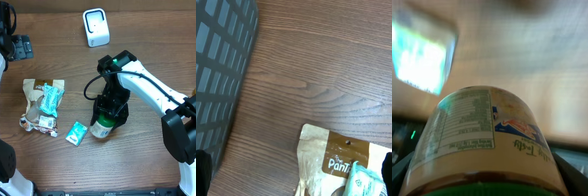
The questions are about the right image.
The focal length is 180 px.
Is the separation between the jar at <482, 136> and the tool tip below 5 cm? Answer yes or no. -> yes
